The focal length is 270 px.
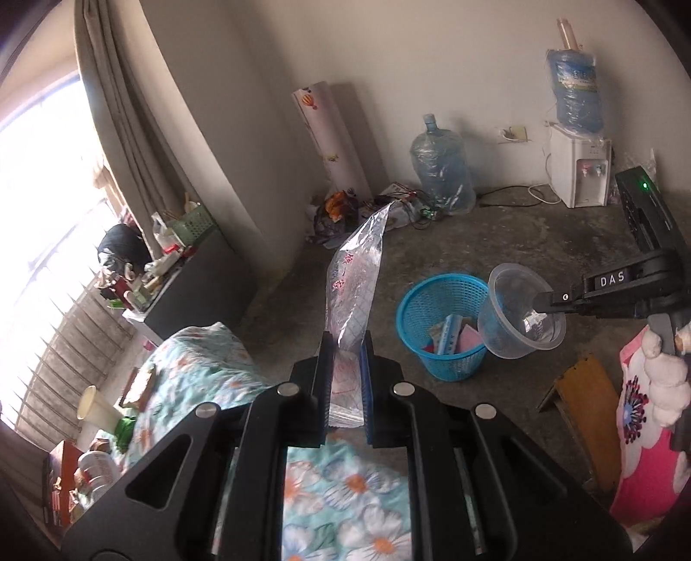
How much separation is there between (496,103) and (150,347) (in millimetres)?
2508

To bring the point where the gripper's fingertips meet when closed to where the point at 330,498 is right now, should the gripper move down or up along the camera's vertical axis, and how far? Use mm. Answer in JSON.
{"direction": "down", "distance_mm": 152}

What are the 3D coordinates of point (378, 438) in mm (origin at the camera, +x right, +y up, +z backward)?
(9, -47, -65)

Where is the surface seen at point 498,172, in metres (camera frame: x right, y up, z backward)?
(0.818, 0.554, -1.197)

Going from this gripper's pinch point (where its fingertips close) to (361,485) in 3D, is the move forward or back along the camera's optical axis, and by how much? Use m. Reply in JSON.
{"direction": "forward", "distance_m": 0.037}

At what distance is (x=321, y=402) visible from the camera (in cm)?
7.5

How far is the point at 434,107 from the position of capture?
3.580 feet

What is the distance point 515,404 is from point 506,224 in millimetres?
801

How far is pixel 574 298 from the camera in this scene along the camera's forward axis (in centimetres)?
15.4

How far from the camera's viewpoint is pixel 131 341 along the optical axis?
162.0 cm

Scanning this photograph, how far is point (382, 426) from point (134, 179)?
4.812 feet

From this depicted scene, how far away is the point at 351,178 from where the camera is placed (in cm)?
132.3

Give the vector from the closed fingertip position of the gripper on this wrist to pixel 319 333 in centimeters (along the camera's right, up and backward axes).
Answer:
(-10.7, -18.9, -86.0)

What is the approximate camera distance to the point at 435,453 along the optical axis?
49 millimetres

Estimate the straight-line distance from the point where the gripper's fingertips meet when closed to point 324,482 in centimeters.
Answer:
15.3

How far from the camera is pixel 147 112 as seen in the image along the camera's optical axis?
0.865m

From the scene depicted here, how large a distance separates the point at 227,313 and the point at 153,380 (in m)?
0.858

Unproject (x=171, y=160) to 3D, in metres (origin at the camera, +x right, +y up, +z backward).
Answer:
(-0.911, 0.590, -1.057)

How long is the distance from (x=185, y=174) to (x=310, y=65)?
0.884m

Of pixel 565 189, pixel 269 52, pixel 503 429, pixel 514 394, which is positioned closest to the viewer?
pixel 503 429

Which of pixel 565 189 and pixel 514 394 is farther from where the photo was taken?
pixel 565 189

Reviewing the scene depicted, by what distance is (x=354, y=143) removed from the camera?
1372mm

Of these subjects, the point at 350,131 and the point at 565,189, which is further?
the point at 350,131

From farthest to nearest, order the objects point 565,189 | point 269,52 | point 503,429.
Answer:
point 269,52
point 565,189
point 503,429

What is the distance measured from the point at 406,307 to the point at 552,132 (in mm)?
1157

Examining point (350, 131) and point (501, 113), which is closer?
point (501, 113)

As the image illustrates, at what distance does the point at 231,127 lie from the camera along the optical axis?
3.440 ft
